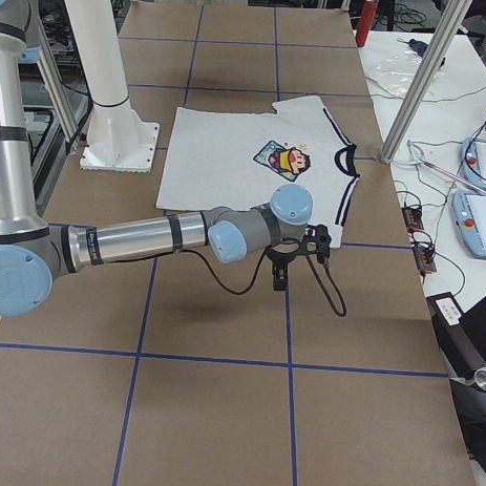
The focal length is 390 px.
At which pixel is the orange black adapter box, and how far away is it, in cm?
(411, 215), 138.3 cm
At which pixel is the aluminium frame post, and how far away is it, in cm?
(447, 21), 102.5 cm
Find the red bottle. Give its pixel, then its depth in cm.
(366, 17), 199.6 cm
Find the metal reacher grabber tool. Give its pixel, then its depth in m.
(416, 153), 1.620 m
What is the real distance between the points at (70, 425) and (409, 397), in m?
0.829
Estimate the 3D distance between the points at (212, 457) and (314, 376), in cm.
31.8
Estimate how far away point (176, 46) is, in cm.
191.1
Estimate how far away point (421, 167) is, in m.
1.574
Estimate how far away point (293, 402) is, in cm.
95.6
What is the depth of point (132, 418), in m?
0.934
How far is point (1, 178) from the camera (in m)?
0.572
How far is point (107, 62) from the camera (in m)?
1.157
